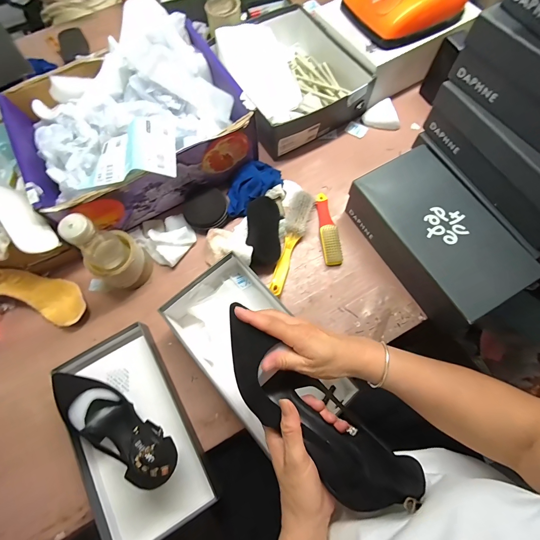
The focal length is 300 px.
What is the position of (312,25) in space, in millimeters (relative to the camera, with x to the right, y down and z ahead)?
(99, -564, 693)

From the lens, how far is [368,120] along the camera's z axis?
27.05 inches

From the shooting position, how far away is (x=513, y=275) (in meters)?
0.47

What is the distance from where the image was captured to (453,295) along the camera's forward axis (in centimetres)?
45.7

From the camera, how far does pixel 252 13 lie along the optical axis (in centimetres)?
77.9

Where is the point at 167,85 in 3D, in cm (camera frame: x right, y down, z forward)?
(-19.7, -35.4, 57.4)

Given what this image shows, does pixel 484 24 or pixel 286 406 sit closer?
pixel 286 406

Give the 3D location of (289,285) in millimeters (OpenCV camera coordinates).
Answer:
(38, 30, 574)

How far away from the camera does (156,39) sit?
556mm

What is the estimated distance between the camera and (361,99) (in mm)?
644

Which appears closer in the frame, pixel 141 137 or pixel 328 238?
pixel 141 137

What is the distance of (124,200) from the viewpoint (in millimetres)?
538

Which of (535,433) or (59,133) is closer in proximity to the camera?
(535,433)

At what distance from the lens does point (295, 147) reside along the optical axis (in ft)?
2.17

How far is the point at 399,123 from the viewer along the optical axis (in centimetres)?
67.9

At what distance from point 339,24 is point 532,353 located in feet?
3.07

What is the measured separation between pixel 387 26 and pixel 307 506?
79.7cm

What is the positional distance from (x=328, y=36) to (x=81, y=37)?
66.8cm

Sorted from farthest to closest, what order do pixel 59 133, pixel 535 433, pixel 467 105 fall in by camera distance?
pixel 59 133 > pixel 467 105 > pixel 535 433

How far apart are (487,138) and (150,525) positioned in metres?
0.78

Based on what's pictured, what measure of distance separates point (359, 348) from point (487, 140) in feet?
1.28

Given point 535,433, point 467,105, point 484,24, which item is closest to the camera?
point 535,433
